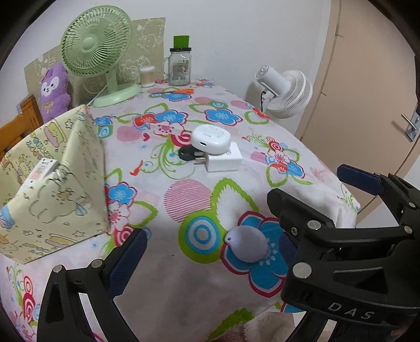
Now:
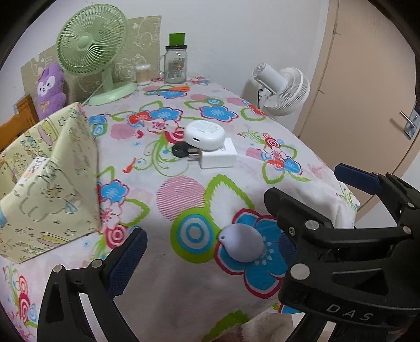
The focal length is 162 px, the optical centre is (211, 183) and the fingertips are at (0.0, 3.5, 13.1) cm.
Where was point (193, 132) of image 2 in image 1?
[200, 136]
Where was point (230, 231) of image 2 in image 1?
[235, 233]
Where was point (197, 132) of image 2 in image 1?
[203, 137]
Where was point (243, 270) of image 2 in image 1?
[248, 270]
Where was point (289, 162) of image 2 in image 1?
[292, 165]
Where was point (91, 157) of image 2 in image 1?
[98, 159]
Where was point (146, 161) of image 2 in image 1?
[153, 163]
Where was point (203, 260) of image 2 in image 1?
[210, 260]
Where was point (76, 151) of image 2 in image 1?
[86, 154]
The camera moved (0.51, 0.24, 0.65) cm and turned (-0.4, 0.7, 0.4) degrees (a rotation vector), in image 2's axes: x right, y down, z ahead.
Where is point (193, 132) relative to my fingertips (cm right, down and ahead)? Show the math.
Match in image 1: (200, 136)
Lens distortion: small
With the camera's turn undone = (200, 136) rotated by (0.4, -0.7, -0.4) degrees = (198, 135)
Shift in x = 198 - 193 = 5 px, too small to triangulate
Depth by eye: about 18.6 cm
Right of the camera: about -2.2 cm
Down from the camera: about -6.2 cm
Offset = (right, down, depth) - fingertips = (-2.2, -6.2, 18.6) - (0.0, 3.5, 13.1) = (-2.2, -9.7, 5.5) cm
Would the fingertips close on that exact spot? no
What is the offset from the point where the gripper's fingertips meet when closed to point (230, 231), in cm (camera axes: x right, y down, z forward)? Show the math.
Match in image 1: (235, 233)
Lens distortion: small
With the camera's turn undone = (235, 233) rotated by (0.4, -0.7, -0.4) degrees = (233, 232)
Shift in x = 233 - 230 = 3 px, too small to triangulate
Depth by eye: about 15.1 cm
Right of the camera = (x - centre x) * depth / focal length = (230 - 211) * 15.1 / 162 = 1.8 cm
Down from the camera = (y - centre y) * depth / focal length = (231 - 183) * 15.1 / 162 = 4.5 cm
Offset = (right, down, depth) - fingertips = (1.8, 4.5, 15.1) - (0.0, 3.5, 13.1) = (1.8, 1.0, 2.0) cm
Would the fingertips close on that exact spot? no
